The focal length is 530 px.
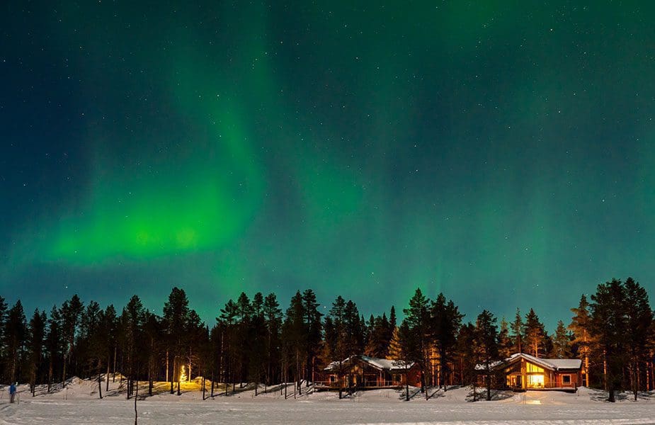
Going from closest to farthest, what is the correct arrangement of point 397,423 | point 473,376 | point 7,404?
point 397,423 < point 7,404 < point 473,376

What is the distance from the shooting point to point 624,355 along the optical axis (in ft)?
208

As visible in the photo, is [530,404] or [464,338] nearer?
[530,404]

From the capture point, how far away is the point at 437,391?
76.7 m

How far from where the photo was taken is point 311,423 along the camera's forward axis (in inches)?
1447

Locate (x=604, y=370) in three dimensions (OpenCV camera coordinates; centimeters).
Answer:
(3785, 2164, 7238)

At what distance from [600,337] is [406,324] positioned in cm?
2475

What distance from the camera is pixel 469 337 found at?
77.3m

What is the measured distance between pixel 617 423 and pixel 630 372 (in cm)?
4127

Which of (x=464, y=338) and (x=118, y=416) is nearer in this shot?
(x=118, y=416)

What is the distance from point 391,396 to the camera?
247 ft

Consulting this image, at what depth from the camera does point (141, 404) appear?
6075 cm

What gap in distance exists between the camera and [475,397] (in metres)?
67.9

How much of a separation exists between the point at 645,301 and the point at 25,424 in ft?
225

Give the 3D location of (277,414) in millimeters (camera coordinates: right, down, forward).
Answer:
(-4330, 17411, 45594)

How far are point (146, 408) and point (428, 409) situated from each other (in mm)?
28058

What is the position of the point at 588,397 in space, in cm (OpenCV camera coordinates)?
(3294, 2326, 6675)

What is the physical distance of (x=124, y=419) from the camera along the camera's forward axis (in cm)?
3903

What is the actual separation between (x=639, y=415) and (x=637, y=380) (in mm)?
33313

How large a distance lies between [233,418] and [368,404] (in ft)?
75.7

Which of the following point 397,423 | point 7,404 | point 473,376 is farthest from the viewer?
point 473,376

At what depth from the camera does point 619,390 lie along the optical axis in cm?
6994

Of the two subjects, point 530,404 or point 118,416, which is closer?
point 118,416
